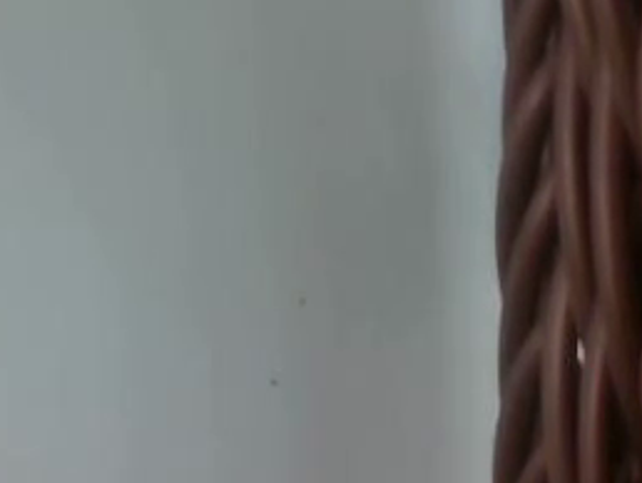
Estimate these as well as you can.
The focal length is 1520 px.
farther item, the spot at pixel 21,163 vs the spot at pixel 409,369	The spot at pixel 409,369.
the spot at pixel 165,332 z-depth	0.30 m.
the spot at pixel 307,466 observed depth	0.32 m.
